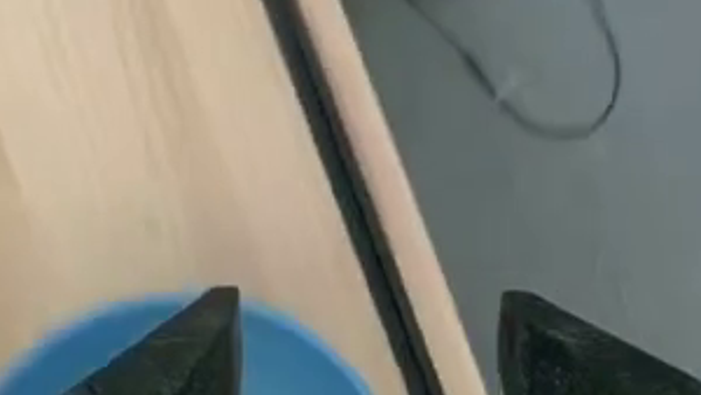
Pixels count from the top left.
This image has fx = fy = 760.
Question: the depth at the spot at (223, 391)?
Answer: It's roughly 0.09 meters from the lens.

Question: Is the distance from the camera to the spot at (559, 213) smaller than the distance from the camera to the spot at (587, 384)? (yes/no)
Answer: no

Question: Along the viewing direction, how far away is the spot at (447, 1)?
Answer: It's about 1.29 meters away.

